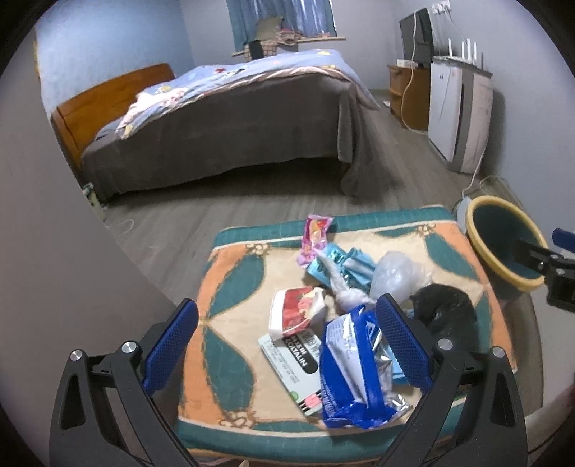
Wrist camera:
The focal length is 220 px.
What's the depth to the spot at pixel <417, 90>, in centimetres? 109.9 centimetres
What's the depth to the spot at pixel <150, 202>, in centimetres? 113.9 centimetres
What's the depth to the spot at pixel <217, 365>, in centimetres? 26.5 centimetres
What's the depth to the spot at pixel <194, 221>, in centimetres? 90.8 centimetres
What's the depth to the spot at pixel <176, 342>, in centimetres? 8.3 centimetres
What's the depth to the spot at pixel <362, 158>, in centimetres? 81.0 centimetres
